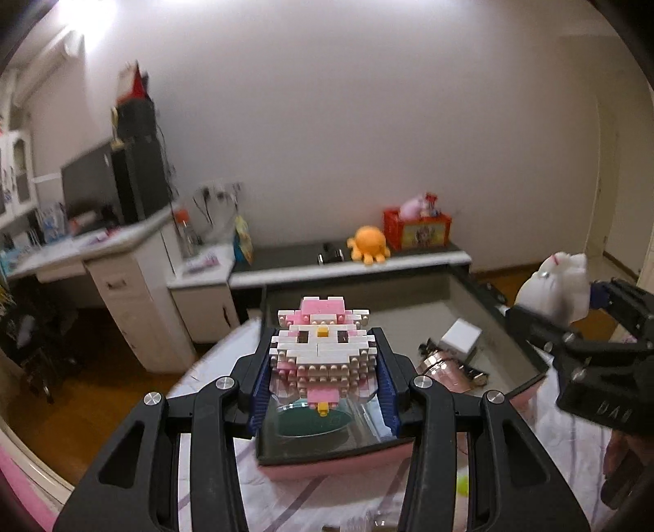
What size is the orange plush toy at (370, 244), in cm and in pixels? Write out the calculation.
Physical size ≈ 16.4 cm
Endpoints: (351, 251), (385, 239)
Size in pixels = √((385 - 351)² + (251 - 239)²) = 36 px
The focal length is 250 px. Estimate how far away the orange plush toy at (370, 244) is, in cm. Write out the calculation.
Depth = focal length × physical size / size in pixels = 250 × 16.4 / 36 = 113.9 cm
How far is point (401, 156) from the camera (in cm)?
120.2
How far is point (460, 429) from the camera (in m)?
0.060
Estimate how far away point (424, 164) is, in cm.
123.1
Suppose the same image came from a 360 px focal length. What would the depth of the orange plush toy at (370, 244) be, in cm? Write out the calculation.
Depth = focal length × physical size / size in pixels = 360 × 16.4 / 36 = 164.0 cm
